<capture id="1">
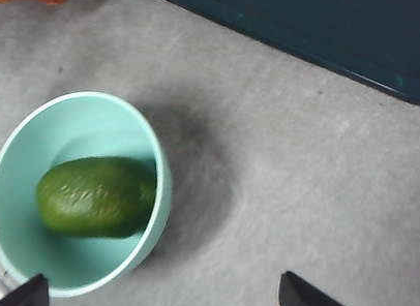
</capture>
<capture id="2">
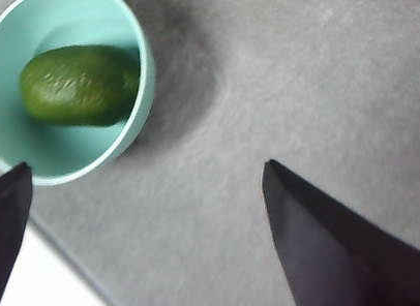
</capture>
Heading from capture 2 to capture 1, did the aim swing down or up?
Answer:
up
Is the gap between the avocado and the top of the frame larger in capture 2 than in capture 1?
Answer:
no
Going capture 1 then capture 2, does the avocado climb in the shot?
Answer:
yes
